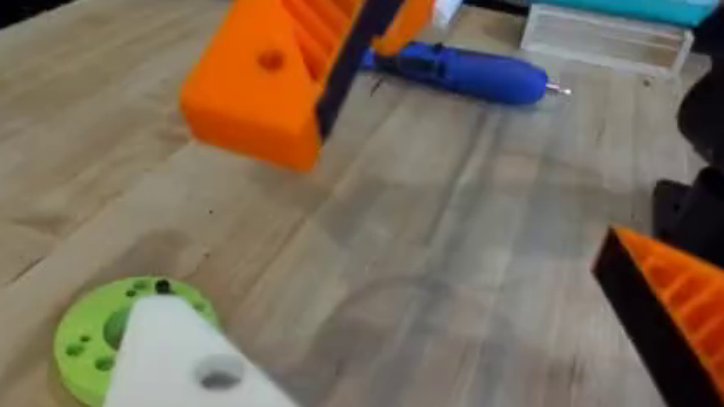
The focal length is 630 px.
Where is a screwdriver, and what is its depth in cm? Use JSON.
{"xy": [463, 73], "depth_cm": 65.3}
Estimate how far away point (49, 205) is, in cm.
46.7
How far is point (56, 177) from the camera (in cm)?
49.6
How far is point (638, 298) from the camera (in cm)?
14.6
